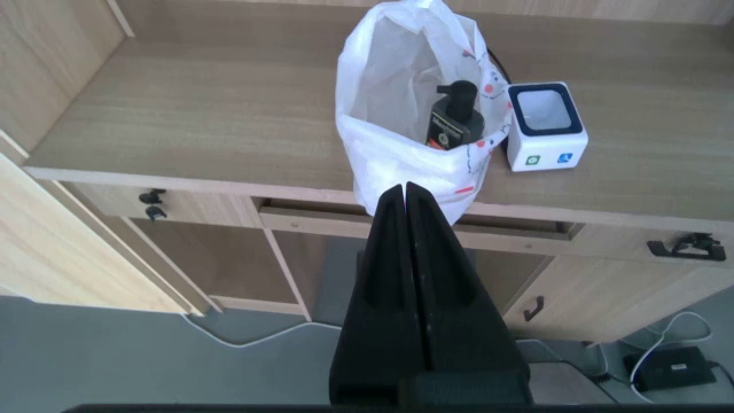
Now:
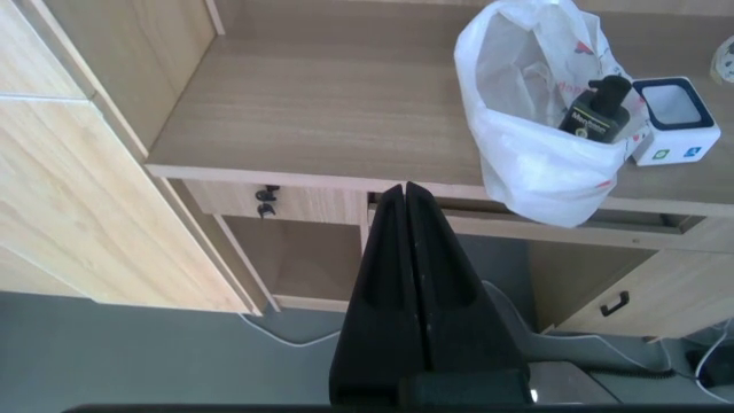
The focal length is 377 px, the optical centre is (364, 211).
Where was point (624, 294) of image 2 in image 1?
[540, 299]
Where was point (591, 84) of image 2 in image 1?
[439, 89]
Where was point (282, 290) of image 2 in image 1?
[219, 292]
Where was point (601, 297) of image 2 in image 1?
[520, 302]
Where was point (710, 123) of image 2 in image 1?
[579, 129]
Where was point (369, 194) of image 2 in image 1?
[256, 198]
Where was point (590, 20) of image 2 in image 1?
[467, 23]
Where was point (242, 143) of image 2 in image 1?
[124, 147]
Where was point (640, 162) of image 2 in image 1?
[514, 167]
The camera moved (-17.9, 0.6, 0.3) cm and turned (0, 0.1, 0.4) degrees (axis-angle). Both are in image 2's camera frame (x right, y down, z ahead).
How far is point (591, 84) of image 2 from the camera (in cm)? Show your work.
Match in image 1: (439, 89)
Lens distortion: small
With the camera's turn undone = (439, 89) rotated by (0, -0.1, -0.4) degrees = (437, 89)
Disparity in x = 437 - 591 = -154 px
Pixels from centre = 437 - 364 = 73 px
Depth = (focal length · move right - pixels from centre · move ahead) / disparity = (377 · (-17.9) - 73 · 0.3) / (-154) = (-6748.3 - 21.9) / (-154) = -6770.2 / (-154) = 44.0 cm
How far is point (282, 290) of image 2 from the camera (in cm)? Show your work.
Match in image 1: (219, 292)
Lens distortion: small
With the camera's turn undone = (219, 292) rotated by (0, -0.1, -0.4) degrees = (219, 293)
Disparity in x = 219 - 282 = -63 px
Pixels from centre = 219 - 364 = -145 px
Depth = (focal length · move right - pixels from centre · move ahead) / disparity = (377 · (-17.9) - (-145) · 0.3) / (-63) = (-6748.3 - (-43.5)) / (-63) = -6704.8 / (-63) = 106.4 cm
